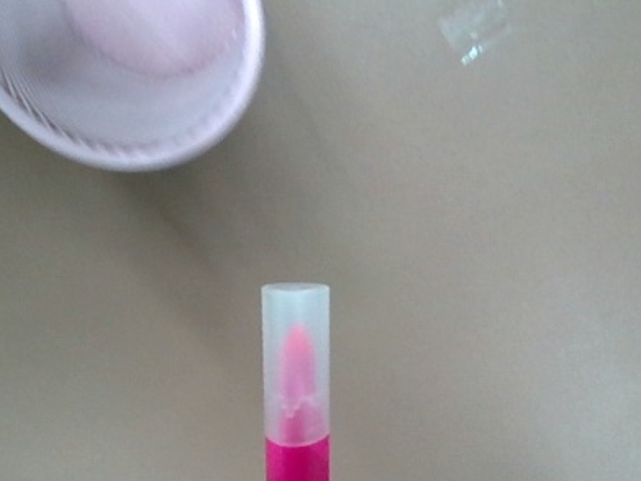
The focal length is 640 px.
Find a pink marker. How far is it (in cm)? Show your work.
Position in the image: (292, 307)
Edge pixels: (268, 480), (328, 480)
Size in the image = 328 - 268 = 60 px
Real size ≈ 1.4 cm
Depth = focal length × real size / size in the image = 640 × 1.4 / 60 = 14.9 cm
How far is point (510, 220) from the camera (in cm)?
35.2
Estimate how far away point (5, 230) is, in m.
0.32
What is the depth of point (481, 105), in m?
0.31
